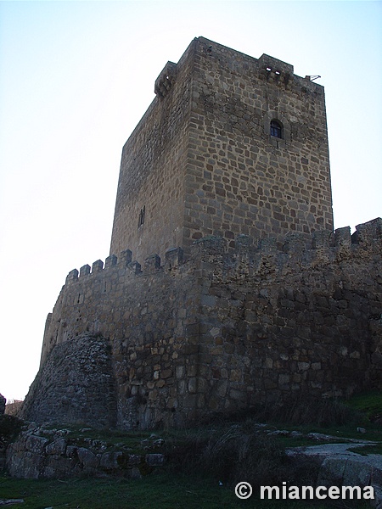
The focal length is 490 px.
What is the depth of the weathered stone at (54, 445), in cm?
752.9
